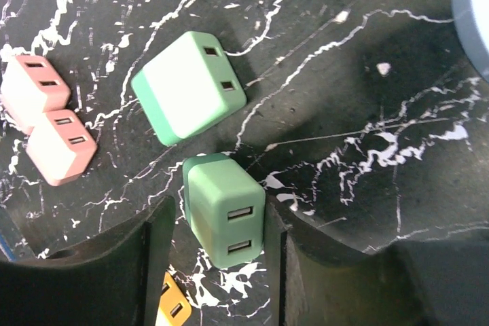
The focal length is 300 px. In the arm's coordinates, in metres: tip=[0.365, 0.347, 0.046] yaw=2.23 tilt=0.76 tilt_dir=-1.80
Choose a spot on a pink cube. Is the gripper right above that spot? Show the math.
Pink cube: at (62, 146)
Where the gripper would land: (216, 200)
Gap right in the picture ≈ -0.129 m
Gap up in the picture ≈ 0.013 m
Picture right, in the arm's axes = (cos(yaw), sin(yaw)) = (cos(2.23), sin(2.23)) = (-0.612, 0.790)
Picture up, in the arm's axes = (-sin(yaw), cos(yaw)) = (-0.790, -0.612)
Move = gap right × picture right + gap up × picture up = -0.129 × (-0.612, 0.790) + 0.013 × (-0.790, -0.612) = (0.069, -0.110) m
Goal = tip + move = (0.365, 0.347) + (0.069, -0.110) = (0.434, 0.237) m
Distance to move = √(0.069² + (-0.110)²) = 0.130 m
Lined up (within 0.02 m)? 0.130 ≥ 0.02, so no
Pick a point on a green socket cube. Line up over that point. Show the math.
Green socket cube: at (186, 87)
Where the gripper would land: (216, 200)
Gap right in the picture ≈ -0.013 m
Gap up in the picture ≈ 0.055 m
Picture right, in the arm's axes = (cos(yaw), sin(yaw)) = (cos(2.23), sin(2.23)) = (-0.612, 0.790)
Picture up, in the arm's axes = (-sin(yaw), cos(yaw)) = (-0.790, -0.612)
Move = gap right × picture right + gap up × picture up = -0.013 × (-0.612, 0.790) + 0.055 × (-0.790, -0.612) = (-0.035, -0.044) m
Goal = tip + move = (0.365, 0.347) + (-0.035, -0.044) = (0.330, 0.303) m
Distance to move = √((-0.035)² + (-0.044)²) = 0.056 m
Lined up to begin with (within 0.02 m)? 0.056 ≥ 0.02, so no
